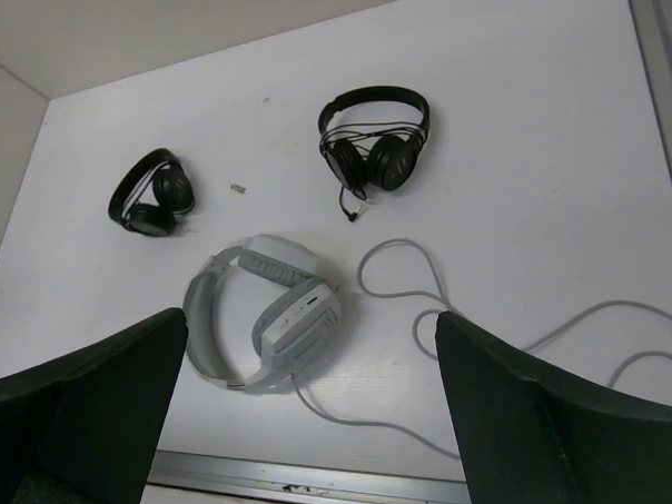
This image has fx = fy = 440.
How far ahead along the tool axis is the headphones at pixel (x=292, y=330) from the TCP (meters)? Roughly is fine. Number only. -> 0.17
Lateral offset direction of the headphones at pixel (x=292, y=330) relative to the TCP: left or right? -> left
